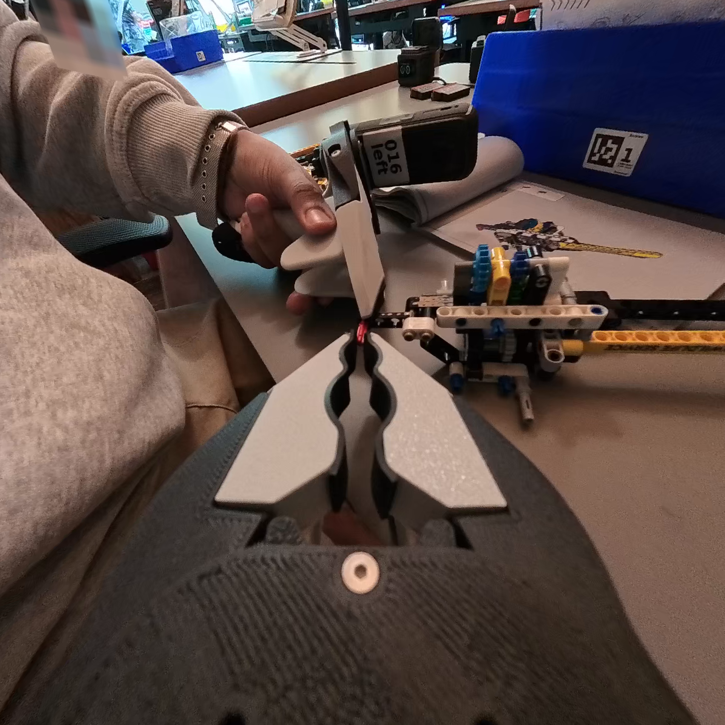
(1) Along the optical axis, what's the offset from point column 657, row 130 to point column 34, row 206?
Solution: ~0.045 m
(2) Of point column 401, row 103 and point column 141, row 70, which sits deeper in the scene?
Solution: point column 401, row 103
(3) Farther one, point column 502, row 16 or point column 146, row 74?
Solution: point column 502, row 16
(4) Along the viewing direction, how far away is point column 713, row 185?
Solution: ~0.217 m
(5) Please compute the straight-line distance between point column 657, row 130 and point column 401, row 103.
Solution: ~0.486 m
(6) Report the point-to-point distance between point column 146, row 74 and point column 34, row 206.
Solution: ~0.157 m
